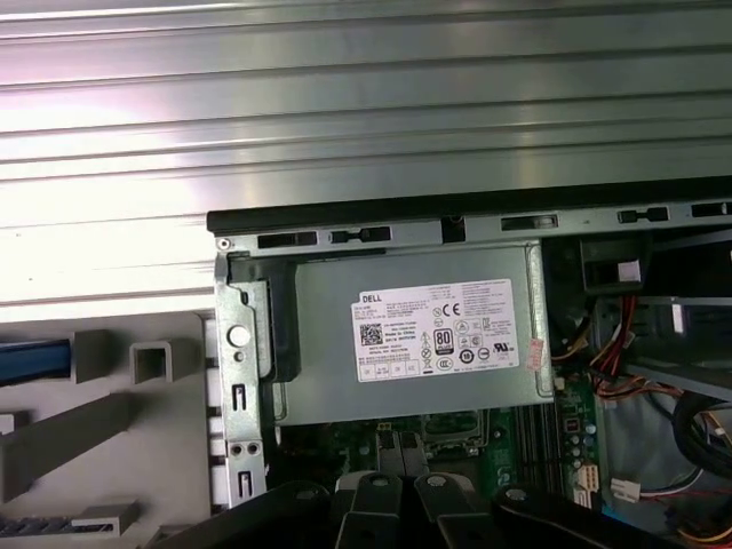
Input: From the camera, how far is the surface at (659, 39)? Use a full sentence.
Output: The surface at (659, 39) is at a depth of 391 mm.
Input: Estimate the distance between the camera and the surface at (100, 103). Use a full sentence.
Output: The camera sees the surface at (100, 103) at a depth of 377 mm.
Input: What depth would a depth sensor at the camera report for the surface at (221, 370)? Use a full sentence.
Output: Relative to the camera, the surface at (221, 370) sits at a depth of 198 mm.
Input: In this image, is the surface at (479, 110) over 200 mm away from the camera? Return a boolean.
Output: true
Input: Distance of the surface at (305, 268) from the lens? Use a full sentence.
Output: The estimated depth of the surface at (305, 268) from the camera is 214 mm.
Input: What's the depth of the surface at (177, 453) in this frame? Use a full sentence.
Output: The distance from the camera to the surface at (177, 453) comes out to 361 mm.
